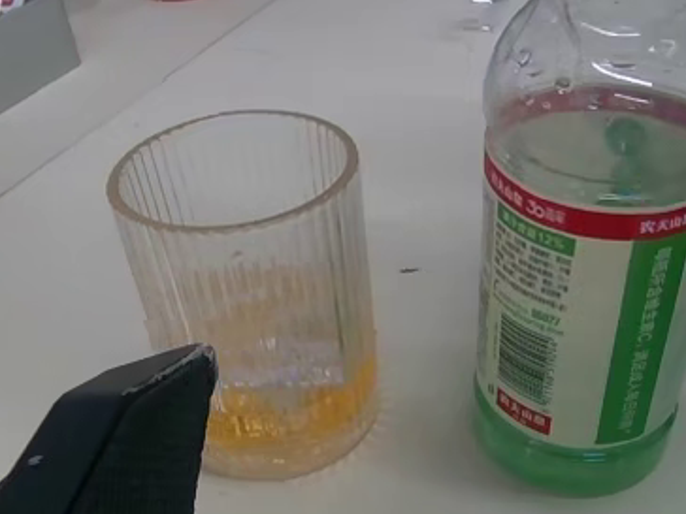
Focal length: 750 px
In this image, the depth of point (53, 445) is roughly 2.8 in.
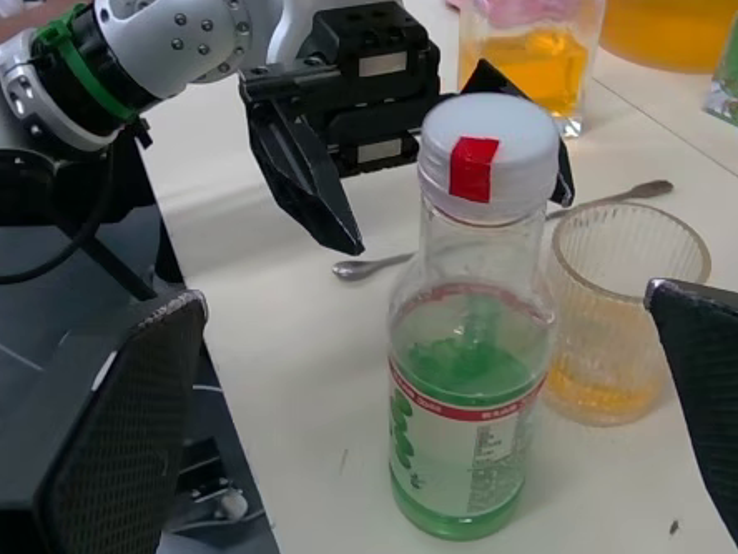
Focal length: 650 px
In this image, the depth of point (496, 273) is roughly 7.9 in.
